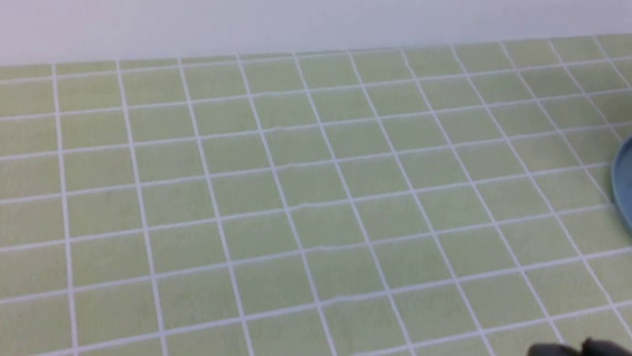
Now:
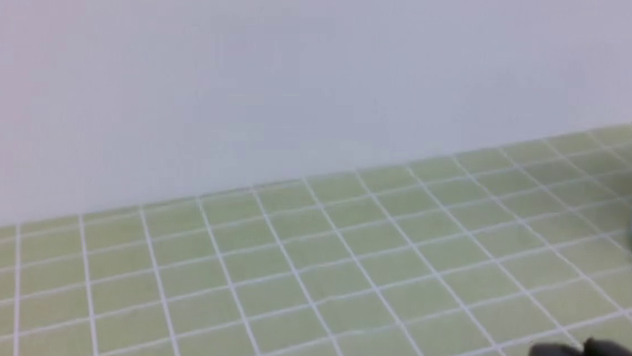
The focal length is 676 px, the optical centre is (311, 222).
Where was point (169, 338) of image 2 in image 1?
[141, 230]
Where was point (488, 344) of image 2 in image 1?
[449, 276]
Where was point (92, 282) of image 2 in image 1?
[64, 152]
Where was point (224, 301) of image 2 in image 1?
[199, 194]
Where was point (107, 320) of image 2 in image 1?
[79, 200]
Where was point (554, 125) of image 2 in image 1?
[563, 29]
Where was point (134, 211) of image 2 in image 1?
[111, 68]
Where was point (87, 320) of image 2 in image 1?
[59, 197]
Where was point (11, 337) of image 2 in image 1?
out of view
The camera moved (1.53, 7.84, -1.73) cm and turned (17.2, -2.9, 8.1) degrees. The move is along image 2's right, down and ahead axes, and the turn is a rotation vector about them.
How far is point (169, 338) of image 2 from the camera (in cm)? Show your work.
In image 1: (141, 230)
Lens distortion: small
Corrected for the turn = (141, 230) rotated by (-17.2, 2.9, -8.1) degrees = (186, 461)
Parallax in y = 461 - 338 = 123 px
Pixels from centre = 461 - 222 = 239 px
Depth = (focal length * move down - pixels from centre * move ahead) / parallax = (676 * 7.84 - 239 * (-1.73)) / 123 = (5299.84 - (-413.47)) / 123 = 5713.31 / 123 = 46.4 cm
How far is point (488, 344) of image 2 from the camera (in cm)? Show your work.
In image 1: (449, 276)
Lens distortion: small
Corrected for the turn = (449, 276) rotated by (-17.2, 2.9, -8.1) degrees = (518, 468)
Parallax in y = 468 - 344 = 124 px
Pixels from centre = 468 - 222 = 246 px
Depth = (focal length * move down - pixels from centre * move ahead) / parallax = (676 * 7.84 - 246 * (-1.73)) / 124 = (5299.84 - (-425.58)) / 124 = 5725.42 / 124 = 46.2 cm
